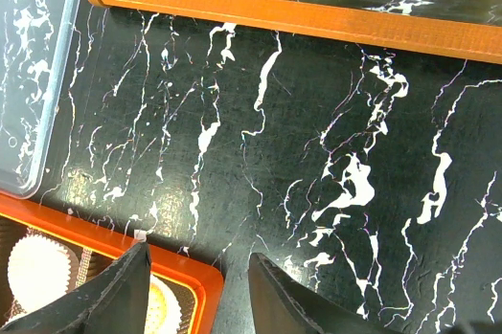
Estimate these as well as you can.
Could you estimate how far the white paper liner @ (43, 266) is from the camera?
=> 337 millimetres
Could you tell me how far to the left or right the white paper liner @ (43, 266) is from the fingers?
=> 138 millimetres to the left
